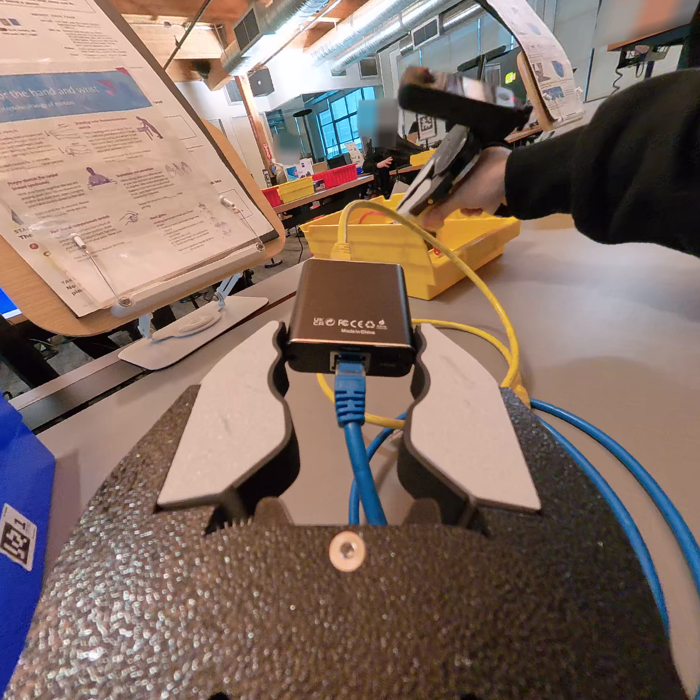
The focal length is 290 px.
Give me the range from the camera to the point at <167, 494>. Answer: 6.1cm
Estimate the true distance between the point at <167, 494> and the point at <45, 189>. Answer: 45.0cm
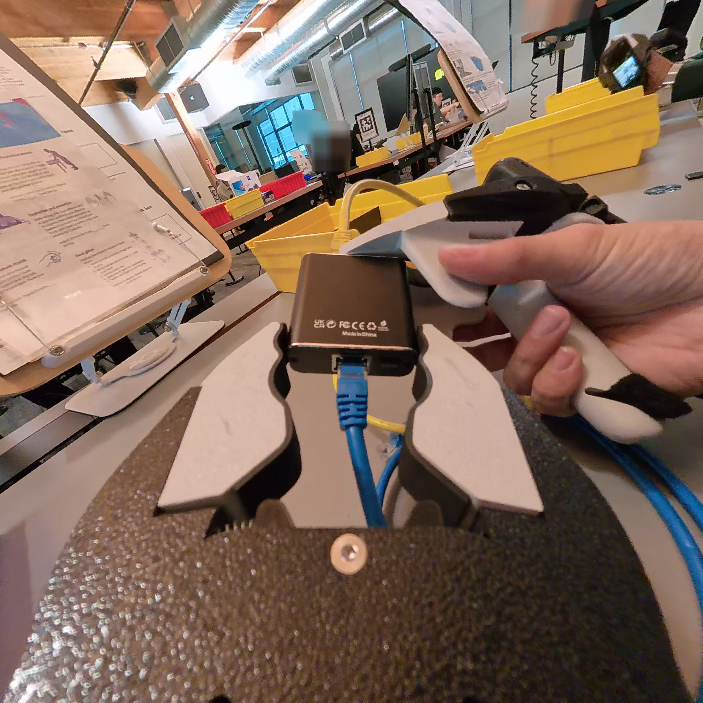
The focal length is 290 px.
Give me the range from the camera to the point at <618, 145>. Answer: 51.4cm
Estimate the true distance between the point at <491, 350> and the point at <606, 276>. Answer: 6.5cm
